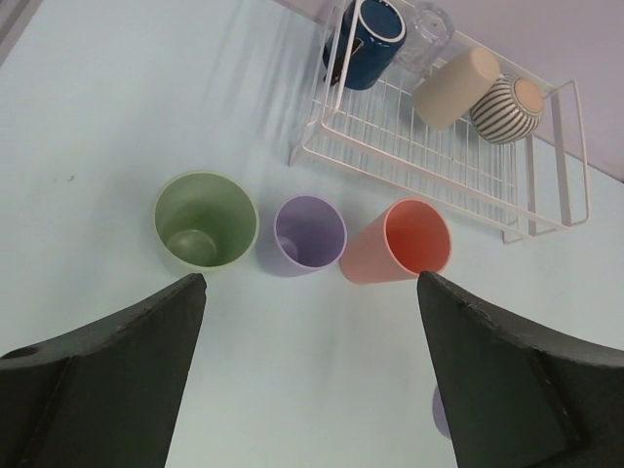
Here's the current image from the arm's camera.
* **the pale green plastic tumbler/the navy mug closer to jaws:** The pale green plastic tumbler.
